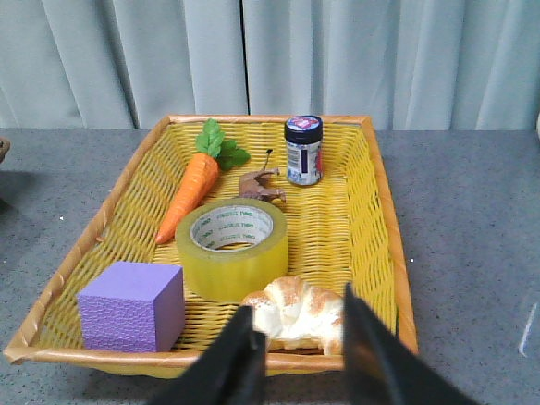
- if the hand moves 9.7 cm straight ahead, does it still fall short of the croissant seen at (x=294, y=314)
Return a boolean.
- true
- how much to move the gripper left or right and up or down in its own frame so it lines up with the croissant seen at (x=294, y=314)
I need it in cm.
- The alignment correction needed for the croissant seen at (x=294, y=314) in gripper coordinates is 0.2 cm to the left and 13.1 cm down.
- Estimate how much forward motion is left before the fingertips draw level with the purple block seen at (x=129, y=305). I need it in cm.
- 19.0 cm along the approach axis.
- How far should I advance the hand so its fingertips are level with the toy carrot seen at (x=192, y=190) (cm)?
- Around 41.9 cm to go.
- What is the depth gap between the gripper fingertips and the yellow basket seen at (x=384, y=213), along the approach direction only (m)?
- The yellow basket seen at (x=384, y=213): 0.314 m.
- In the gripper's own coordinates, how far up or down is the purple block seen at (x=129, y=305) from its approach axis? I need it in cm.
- The gripper's vertical error to the purple block seen at (x=129, y=305), expressed in its own frame, is 10.9 cm down.
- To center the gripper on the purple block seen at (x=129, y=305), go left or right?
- Going by the photo, left.
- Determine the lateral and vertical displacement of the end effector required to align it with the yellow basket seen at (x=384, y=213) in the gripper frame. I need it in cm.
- The alignment correction needed for the yellow basket seen at (x=384, y=213) in the gripper's own frame is 8.7 cm to the right and 8.5 cm down.
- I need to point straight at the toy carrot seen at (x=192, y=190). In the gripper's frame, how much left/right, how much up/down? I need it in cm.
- In gripper coordinates, pointing the fingers straight at the toy carrot seen at (x=192, y=190) calls for a shift of 12.2 cm to the left and 9.4 cm down.
